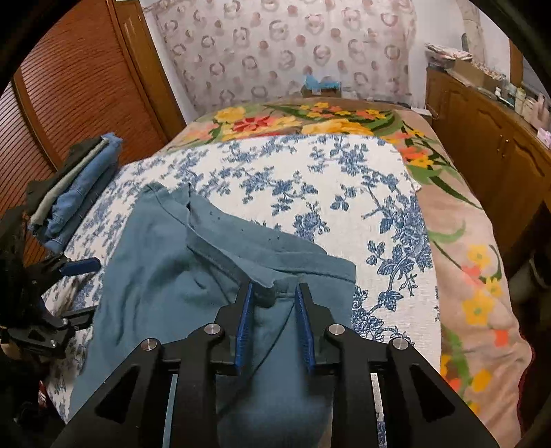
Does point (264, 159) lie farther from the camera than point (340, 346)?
Yes.

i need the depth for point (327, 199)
209 millimeters.

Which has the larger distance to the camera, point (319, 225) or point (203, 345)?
Point (319, 225).

